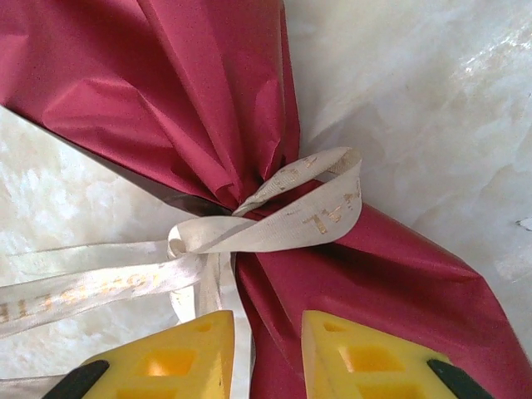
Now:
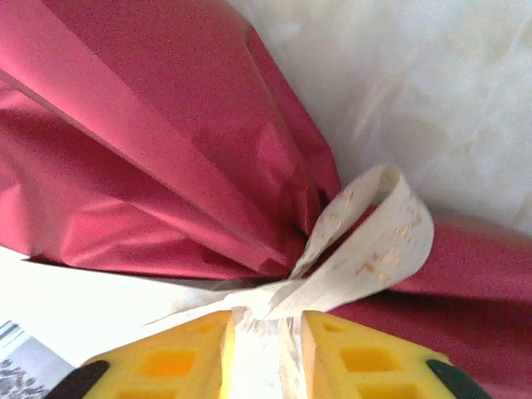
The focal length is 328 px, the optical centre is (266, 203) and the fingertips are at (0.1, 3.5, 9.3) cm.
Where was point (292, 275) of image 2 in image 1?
[239, 208]
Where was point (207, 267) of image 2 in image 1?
[172, 176]
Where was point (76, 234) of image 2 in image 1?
[67, 101]
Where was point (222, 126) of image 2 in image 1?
[244, 59]
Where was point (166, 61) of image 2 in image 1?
out of view
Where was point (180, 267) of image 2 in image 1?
[148, 167]
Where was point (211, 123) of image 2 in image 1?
[238, 54]
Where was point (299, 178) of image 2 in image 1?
[277, 132]
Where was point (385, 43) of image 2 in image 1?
[367, 68]
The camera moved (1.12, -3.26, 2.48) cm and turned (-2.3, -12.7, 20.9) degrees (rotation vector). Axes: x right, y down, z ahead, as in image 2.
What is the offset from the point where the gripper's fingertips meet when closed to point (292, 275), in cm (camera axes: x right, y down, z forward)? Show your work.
In image 1: (239, 208)
Lens distortion: small
Without the rotation = (239, 208) rotated by (2.3, 12.7, -20.9) degrees = (312, 191)
Parallax in y = 191 - 275 = -84 px
Pixels from centre = 191 - 203 = -12 px
Depth = (focal length × move down - pixels from centre × move ahead) / parallax = (328 × (-3.26) - (-12) × 2.48) / (-84) = (-1069.28 - (-29.76)) / (-84) = -1039.52 / (-84) = 12.4 cm
Right of the camera = (x - centre x) × depth / focal length = (292 - 266) × 12.4 / 328 = 1.0 cm
Down from the camera = (y - centre y) × depth / focal length = (275 - 203) × 12.4 / 328 = 2.7 cm
Offset = (right, down, depth) - fingertips = (1.0, 2.7, 12.4) - (0.1, 3.5, 9.3) = (0.9, -0.8, 3.1) cm
Would the fingertips close on that exact spot? no
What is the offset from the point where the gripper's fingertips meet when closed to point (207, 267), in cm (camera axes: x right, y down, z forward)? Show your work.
In image 1: (172, 176)
Lens distortion: small
Without the rotation = (172, 176) rotated by (2.3, 12.7, -20.9) degrees = (240, 185)
Parallax in y = 185 - 267 = -82 px
Pixels from centre = 185 - 203 = -18 px
Depth = (focal length × move down - pixels from centre × move ahead) / parallax = (328 × (-3.26) - (-18) × 2.48) / (-82) = (-1069.28 - (-44.64)) / (-82) = -1024.64 / (-82) = 12.5 cm
Right of the camera = (x - centre x) × depth / focal length = (207 - 266) × 12.5 / 328 = -2.2 cm
Down from the camera = (y - centre y) × depth / focal length = (267 - 203) × 12.5 / 328 = 2.4 cm
Offset = (right, down, depth) - fingertips = (-2.2, 2.4, 12.5) - (0.1, 3.5, 9.3) = (-2.3, -1.1, 3.2) cm
Would the fingertips close on that exact spot? no
